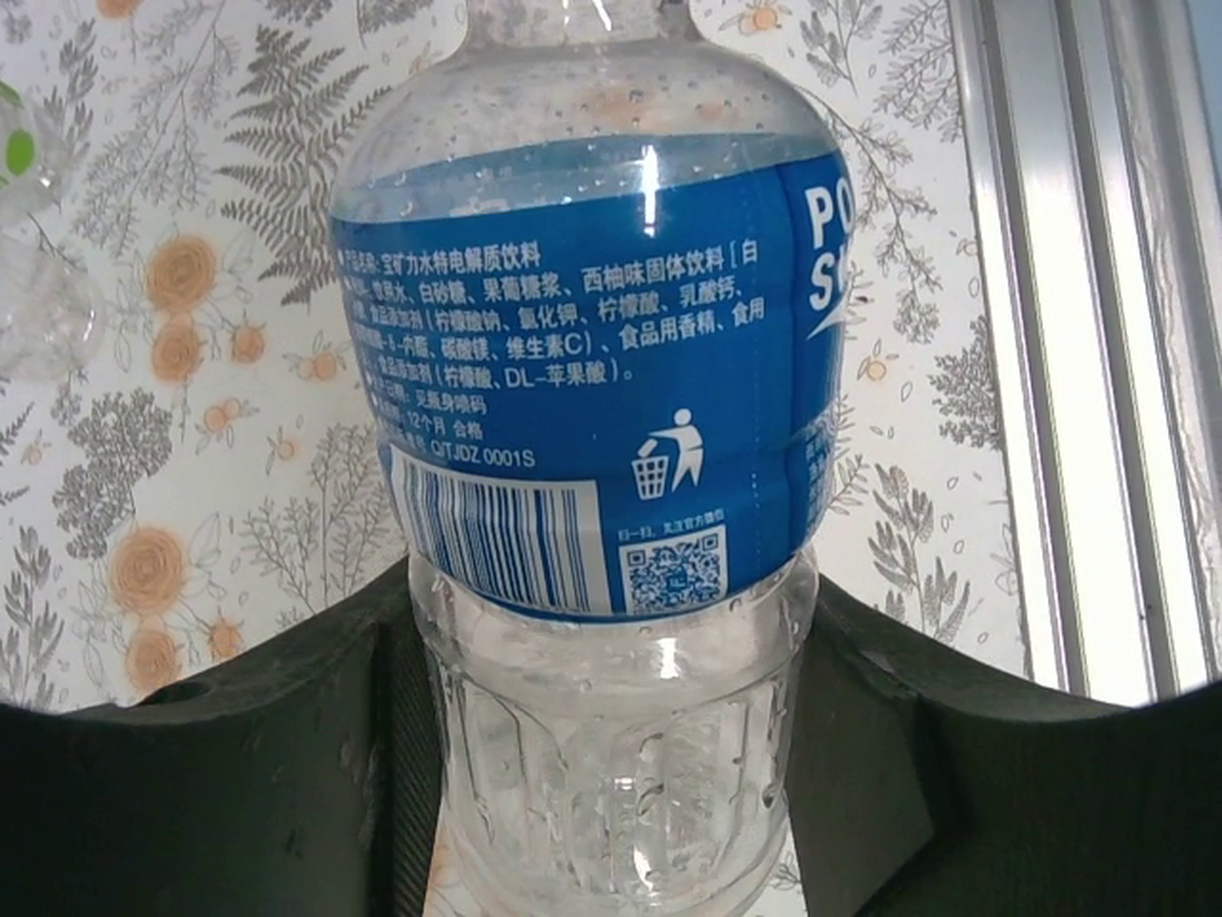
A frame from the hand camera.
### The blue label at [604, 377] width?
2.1in

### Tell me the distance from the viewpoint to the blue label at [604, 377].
2.8in

